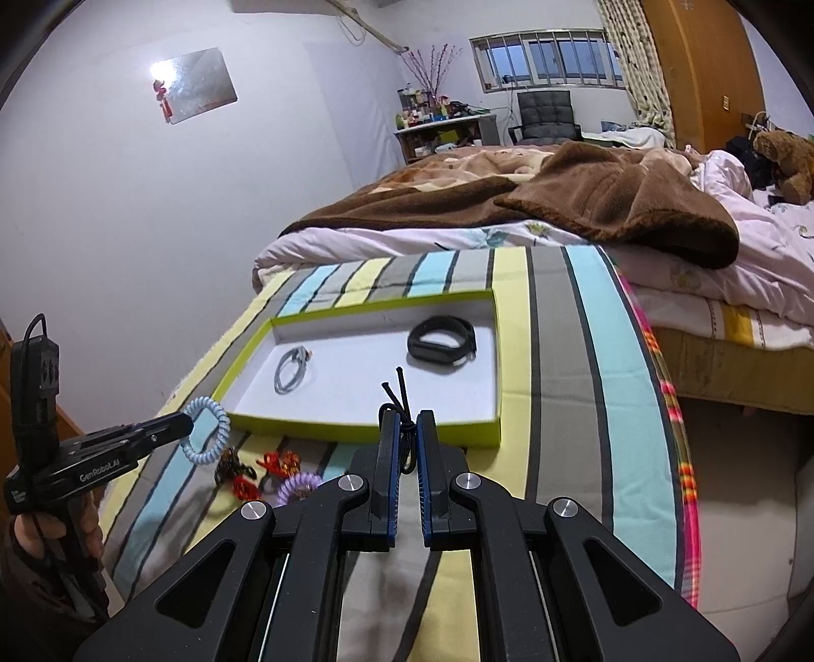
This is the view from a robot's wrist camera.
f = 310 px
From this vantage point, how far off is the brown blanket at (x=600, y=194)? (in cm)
47.8 centimeters.

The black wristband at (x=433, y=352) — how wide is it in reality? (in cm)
6.1 centimeters.

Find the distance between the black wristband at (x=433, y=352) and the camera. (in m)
0.268 meters.

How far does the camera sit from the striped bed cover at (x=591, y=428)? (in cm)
18.6 centimeters.

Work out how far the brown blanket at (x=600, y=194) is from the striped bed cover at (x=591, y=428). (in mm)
522 millimeters.

